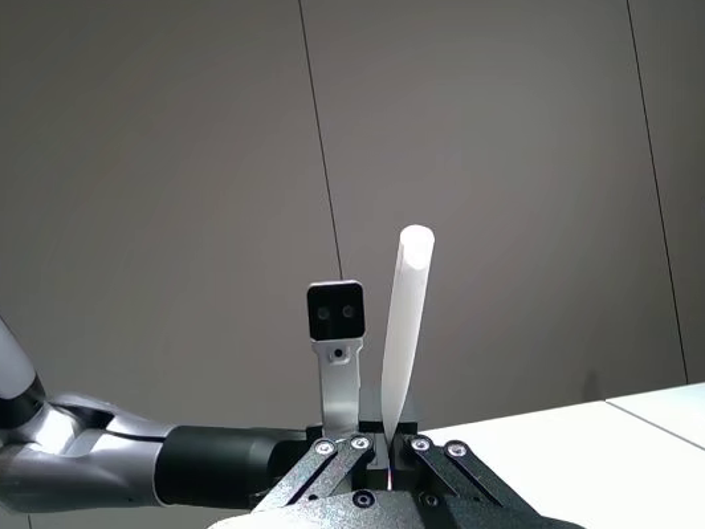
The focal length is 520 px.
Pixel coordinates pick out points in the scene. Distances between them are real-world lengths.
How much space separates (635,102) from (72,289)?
1863mm

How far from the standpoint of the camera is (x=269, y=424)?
1530 millimetres

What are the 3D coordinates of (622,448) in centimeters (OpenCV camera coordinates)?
(39.0, 26.7, 75.2)

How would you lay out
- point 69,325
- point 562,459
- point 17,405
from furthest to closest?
point 69,325 > point 562,459 > point 17,405

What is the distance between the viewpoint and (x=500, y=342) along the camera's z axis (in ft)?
5.148

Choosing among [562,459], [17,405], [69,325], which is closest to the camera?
[17,405]

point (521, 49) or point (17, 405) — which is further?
point (521, 49)

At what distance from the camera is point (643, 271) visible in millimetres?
1635

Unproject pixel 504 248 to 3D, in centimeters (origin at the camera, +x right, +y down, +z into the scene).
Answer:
(46.6, -4.9, 159.8)

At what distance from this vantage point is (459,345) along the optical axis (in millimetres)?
1559

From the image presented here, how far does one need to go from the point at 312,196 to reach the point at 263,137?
236mm

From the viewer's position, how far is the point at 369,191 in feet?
5.224

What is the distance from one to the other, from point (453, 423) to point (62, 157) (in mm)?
1390

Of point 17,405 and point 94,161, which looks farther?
point 94,161

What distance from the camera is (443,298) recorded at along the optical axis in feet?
5.146

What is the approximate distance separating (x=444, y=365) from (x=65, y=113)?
1347 millimetres

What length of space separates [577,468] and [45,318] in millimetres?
1419

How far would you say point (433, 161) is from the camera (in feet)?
5.298

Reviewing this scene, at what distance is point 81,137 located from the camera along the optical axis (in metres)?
1.522

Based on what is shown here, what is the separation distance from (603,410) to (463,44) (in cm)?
123.4

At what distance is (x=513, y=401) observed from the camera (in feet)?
5.115

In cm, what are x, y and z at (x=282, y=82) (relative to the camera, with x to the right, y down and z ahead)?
(-21.4, -56.2, 159.7)
